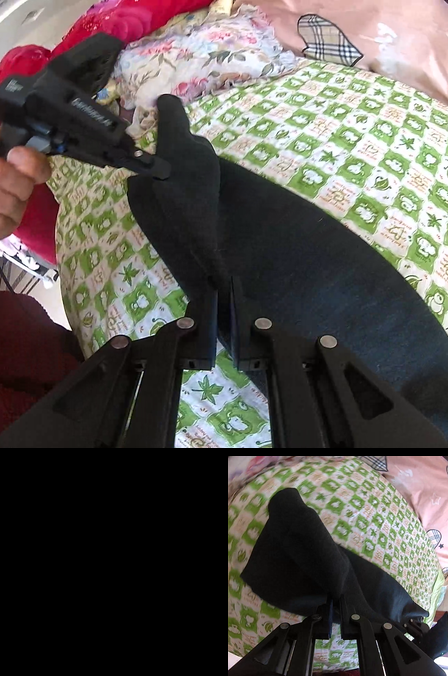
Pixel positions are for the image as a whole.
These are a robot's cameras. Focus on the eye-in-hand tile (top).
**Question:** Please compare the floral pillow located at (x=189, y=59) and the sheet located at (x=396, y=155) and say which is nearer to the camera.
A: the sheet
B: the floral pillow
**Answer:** A

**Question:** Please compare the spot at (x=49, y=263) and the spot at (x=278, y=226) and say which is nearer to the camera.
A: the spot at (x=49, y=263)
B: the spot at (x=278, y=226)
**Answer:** B

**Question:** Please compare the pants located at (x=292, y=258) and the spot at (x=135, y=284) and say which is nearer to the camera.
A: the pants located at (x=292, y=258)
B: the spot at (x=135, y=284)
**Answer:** A

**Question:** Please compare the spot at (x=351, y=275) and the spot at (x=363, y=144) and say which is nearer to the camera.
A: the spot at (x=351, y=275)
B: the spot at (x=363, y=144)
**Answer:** A

